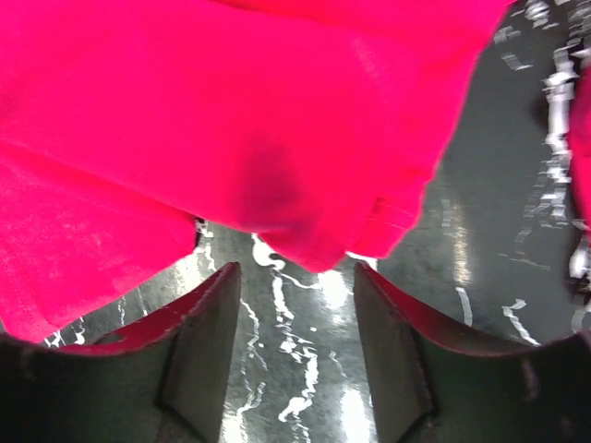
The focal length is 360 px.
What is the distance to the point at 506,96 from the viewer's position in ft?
0.591

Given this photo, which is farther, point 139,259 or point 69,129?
point 139,259

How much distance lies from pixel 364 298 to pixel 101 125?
122 mm

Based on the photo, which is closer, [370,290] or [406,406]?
[406,406]

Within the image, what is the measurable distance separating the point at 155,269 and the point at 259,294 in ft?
0.188

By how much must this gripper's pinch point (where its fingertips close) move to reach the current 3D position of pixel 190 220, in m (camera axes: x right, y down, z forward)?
(-0.053, -0.022, 0.033)

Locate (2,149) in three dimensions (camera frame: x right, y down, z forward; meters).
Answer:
(-0.120, -0.031, 0.145)

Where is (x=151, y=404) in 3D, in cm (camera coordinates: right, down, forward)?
(-2.5, 3.1, 6.1)

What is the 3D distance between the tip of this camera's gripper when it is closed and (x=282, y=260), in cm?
4.9

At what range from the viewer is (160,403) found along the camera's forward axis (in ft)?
0.210

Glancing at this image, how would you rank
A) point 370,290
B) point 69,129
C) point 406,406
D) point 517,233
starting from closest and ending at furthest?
point 406,406 → point 370,290 → point 69,129 → point 517,233

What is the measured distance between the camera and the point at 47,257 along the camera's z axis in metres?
0.187

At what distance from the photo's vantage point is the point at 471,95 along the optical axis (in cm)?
18.0

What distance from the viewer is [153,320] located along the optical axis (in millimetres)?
88

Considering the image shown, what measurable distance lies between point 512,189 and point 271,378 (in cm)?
17.3

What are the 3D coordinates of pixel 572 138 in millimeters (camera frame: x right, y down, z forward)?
(140, -44, 183)

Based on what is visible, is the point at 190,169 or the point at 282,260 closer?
the point at 190,169

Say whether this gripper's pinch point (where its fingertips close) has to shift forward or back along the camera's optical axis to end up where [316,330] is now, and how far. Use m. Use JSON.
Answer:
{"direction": "forward", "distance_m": 0.059}

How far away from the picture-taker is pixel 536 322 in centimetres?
21.0

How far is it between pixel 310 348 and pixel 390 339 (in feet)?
0.431

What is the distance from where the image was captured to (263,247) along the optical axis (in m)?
0.196

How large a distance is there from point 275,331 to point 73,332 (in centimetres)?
11.6

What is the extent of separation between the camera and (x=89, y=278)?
0.623ft

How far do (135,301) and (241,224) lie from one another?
0.291ft

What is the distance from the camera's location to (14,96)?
0.449 ft

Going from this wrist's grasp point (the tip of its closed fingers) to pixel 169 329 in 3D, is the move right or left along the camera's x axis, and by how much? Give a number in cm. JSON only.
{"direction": "left", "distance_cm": 2.8}

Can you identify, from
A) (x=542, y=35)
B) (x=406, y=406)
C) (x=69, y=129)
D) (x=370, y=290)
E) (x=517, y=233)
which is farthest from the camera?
(x=517, y=233)
